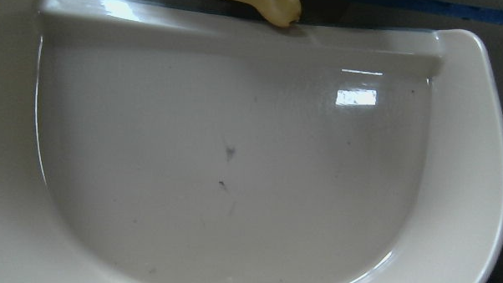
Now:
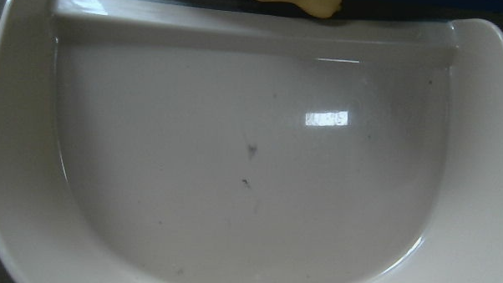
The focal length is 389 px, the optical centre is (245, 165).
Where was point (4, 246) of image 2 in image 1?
out of view
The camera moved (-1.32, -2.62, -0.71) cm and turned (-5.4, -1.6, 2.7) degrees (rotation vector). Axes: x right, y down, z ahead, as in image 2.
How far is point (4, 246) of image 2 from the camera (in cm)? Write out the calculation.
Match in image 1: out of view, so can't triangulate
Depth ≈ 16.0 cm
